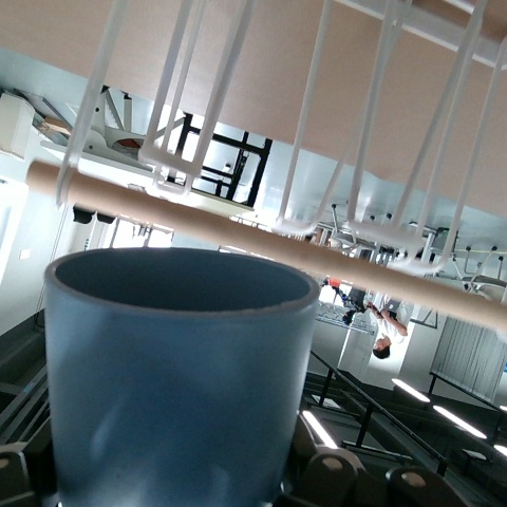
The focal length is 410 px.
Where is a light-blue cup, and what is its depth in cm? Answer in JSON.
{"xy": [179, 345], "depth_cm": 8.3}
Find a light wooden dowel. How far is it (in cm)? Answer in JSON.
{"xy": [92, 194], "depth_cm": 16.5}
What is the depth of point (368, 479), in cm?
10.2
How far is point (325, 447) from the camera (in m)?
0.119
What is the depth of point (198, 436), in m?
0.088
